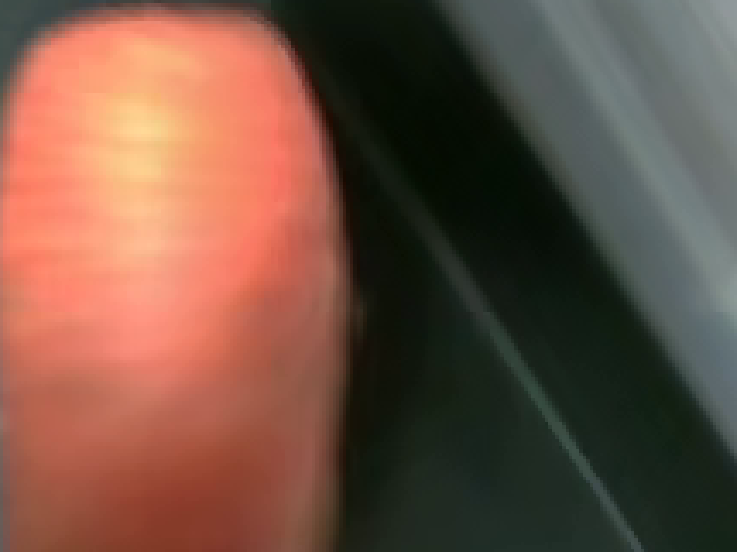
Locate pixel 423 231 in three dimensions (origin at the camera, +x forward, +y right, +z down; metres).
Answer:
(0.215, 0.009, -0.008)

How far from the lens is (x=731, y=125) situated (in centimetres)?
23.4

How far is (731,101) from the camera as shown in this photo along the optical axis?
23.4 cm

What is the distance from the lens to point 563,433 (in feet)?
0.740

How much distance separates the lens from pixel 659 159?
23.1 cm

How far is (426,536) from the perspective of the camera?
0.220 meters

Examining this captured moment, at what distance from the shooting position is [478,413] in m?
0.221

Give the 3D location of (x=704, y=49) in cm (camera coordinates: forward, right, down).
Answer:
(23.1, 6.4, -4.4)

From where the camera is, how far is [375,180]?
0.211 m

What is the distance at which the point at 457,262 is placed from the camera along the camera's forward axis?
0.710 feet

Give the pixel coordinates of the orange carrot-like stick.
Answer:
(162, 341)
